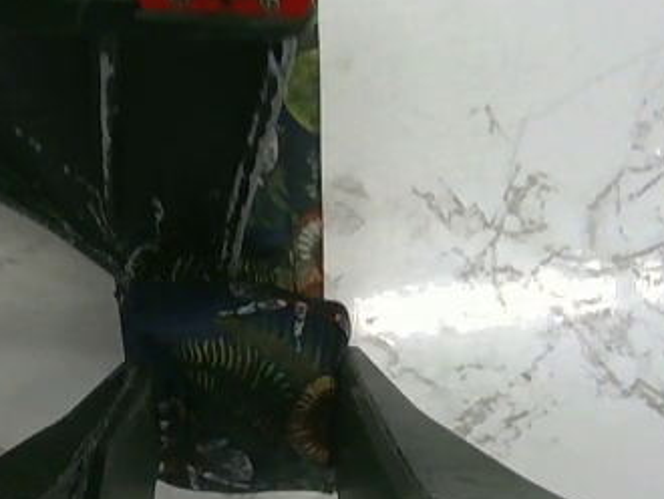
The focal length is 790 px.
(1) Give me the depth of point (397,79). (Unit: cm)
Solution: It's 17.5 cm away.
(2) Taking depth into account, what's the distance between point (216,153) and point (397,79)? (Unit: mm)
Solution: Just about 61 mm.
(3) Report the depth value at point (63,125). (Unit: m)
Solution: Its depth is about 0.122 m.
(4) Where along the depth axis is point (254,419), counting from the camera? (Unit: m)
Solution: Estimated at 0.132 m.
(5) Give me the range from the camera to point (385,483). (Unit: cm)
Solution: Maybe 9.0 cm.
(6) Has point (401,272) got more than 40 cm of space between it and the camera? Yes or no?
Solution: no
